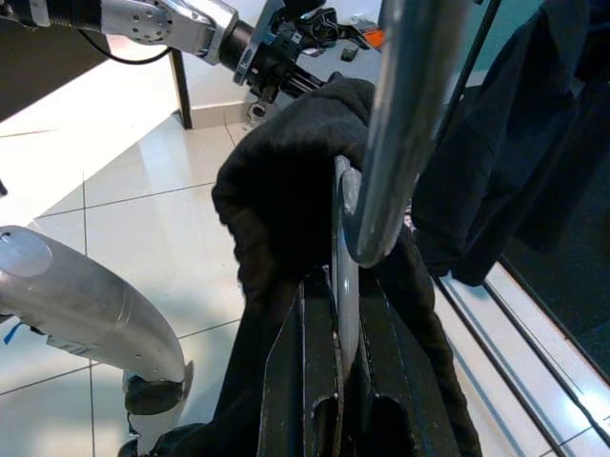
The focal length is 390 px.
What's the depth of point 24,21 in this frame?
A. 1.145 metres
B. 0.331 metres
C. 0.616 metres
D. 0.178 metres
B
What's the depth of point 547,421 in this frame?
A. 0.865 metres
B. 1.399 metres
A
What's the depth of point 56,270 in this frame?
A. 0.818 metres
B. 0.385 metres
B
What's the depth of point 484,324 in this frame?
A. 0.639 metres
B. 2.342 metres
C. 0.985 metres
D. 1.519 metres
C
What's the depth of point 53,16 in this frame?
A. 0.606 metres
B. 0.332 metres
B
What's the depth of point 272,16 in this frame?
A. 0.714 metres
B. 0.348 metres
B
